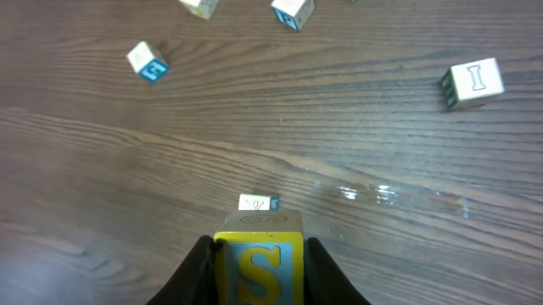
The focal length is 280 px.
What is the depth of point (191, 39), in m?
0.34
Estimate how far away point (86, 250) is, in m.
0.35
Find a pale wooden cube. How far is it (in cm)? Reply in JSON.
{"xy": [258, 264], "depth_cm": 8.3}
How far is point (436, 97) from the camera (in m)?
0.25
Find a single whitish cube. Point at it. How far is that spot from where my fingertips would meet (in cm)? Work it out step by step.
Where the fingertips would meet: at (268, 252), depth: about 9.5 cm
Single whitish cube: at (258, 203), depth: about 25.4 cm
Ahead = object depth - fingertip depth = 25.4 - 9.5 = 15.9 cm
Right of the fingertips: about -1.0 cm
Down from the fingertips: about 1.4 cm
Straight-line distance = sqrt(ahead^2 + right^2 + down^2) = sqrt(15.9^2 + (-1.0)^2 + 1.4^2) = 16.0 cm
